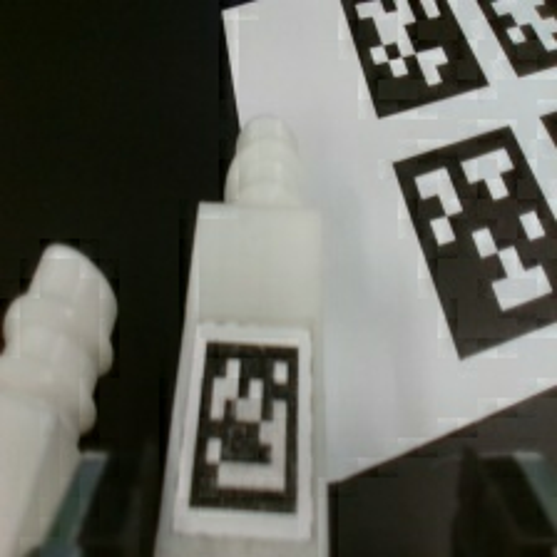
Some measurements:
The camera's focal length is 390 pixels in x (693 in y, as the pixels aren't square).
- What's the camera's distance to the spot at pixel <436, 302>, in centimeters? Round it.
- About 12 cm.
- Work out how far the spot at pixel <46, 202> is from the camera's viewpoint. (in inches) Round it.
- 6 in from the camera.
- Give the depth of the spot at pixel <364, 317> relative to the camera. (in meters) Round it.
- About 0.12 m.
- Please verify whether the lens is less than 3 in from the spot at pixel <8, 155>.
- No
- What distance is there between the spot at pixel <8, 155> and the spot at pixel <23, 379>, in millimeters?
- That's roughly 89 mm.
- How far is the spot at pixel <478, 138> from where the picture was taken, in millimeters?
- It's roughly 150 mm from the lens.
